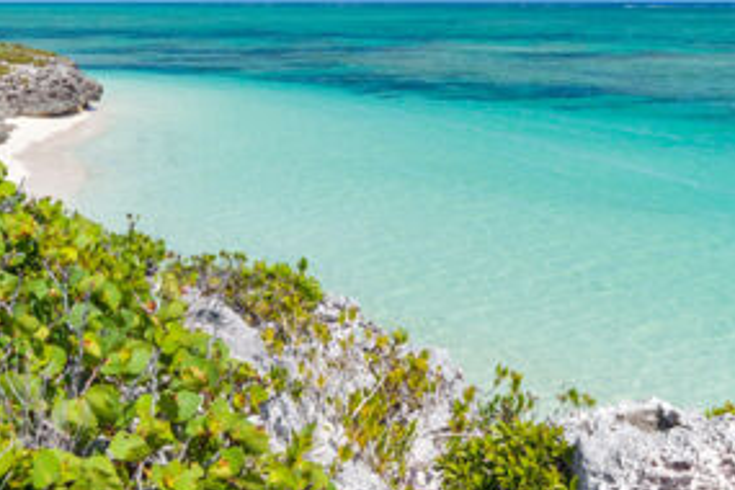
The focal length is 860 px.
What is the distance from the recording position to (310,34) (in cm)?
7855

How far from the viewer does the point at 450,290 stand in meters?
12.0

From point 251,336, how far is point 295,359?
2.61 feet

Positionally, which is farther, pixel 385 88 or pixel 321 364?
pixel 385 88

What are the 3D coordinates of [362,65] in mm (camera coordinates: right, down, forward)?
(-363, -9615, 47184)

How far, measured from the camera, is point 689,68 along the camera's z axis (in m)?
44.9

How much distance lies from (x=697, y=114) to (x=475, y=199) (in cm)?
1494

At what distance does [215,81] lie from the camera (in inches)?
1517

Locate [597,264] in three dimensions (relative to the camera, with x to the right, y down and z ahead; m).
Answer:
(3.52, 0.32, 13.55)

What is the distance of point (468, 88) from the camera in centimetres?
3646

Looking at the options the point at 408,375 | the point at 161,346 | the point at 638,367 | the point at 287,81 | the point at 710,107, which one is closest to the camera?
the point at 161,346

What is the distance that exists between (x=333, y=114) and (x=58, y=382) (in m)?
26.5

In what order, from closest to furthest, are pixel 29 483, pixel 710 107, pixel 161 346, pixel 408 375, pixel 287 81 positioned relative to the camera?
1. pixel 29 483
2. pixel 161 346
3. pixel 408 375
4. pixel 710 107
5. pixel 287 81

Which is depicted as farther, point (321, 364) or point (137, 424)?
point (321, 364)

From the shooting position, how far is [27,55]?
29.4 meters

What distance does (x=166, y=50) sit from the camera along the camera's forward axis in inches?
2303

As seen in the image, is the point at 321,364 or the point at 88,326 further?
the point at 321,364

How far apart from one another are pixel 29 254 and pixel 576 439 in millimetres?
2973

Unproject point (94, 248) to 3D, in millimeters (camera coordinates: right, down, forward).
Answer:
(-1305, 19, 4027)

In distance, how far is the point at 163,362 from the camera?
2929 mm

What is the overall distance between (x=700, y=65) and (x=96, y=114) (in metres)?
32.4

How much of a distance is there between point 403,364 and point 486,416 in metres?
1.16

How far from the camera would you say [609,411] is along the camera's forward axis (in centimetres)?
491
